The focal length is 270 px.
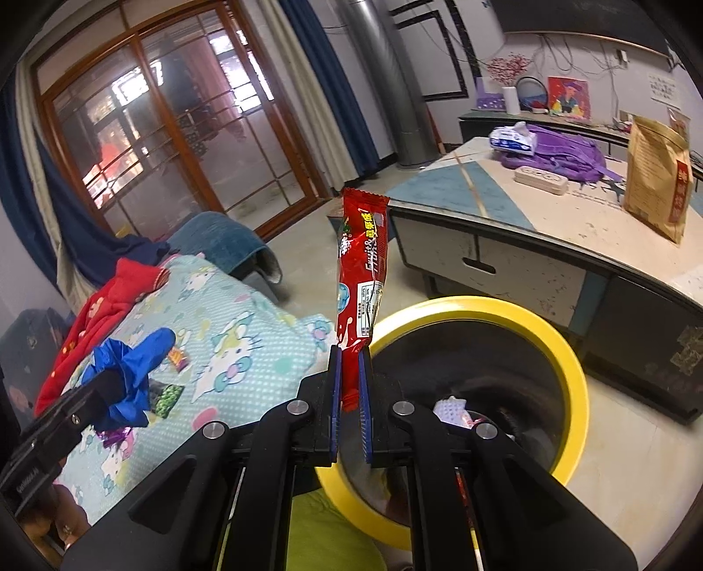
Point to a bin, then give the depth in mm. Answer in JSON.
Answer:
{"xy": [567, 352], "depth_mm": 195}

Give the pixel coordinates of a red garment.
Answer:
(110, 294)

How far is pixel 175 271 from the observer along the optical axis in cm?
57.1

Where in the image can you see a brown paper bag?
(657, 176)

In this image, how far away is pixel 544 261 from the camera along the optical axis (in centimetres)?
47.7

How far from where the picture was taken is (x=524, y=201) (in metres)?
0.54

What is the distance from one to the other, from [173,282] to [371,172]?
207.8 cm

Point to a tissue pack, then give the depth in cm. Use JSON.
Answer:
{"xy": [512, 139], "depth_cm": 64.7}

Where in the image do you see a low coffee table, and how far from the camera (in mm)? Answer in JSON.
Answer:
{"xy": [549, 246], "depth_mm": 437}

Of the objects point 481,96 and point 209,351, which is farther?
point 481,96

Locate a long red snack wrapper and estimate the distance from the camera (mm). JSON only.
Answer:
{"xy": [360, 281], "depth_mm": 130}

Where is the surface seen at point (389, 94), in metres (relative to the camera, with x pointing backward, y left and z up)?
(-1.736, -0.319, 1.550)

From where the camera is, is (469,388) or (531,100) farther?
(531,100)

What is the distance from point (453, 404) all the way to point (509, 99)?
1814 mm

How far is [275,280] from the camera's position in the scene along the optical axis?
1.15m

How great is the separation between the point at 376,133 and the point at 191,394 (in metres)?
2.42

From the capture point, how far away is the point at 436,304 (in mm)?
309

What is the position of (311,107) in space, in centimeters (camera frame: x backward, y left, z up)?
(-165.2, 27.5, 133.0)

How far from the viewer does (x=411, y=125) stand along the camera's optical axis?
1872 millimetres

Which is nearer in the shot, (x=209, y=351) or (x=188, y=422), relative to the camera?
(x=188, y=422)

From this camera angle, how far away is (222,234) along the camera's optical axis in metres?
1.02

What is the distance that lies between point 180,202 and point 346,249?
200.7 cm

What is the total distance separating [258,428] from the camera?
67 millimetres
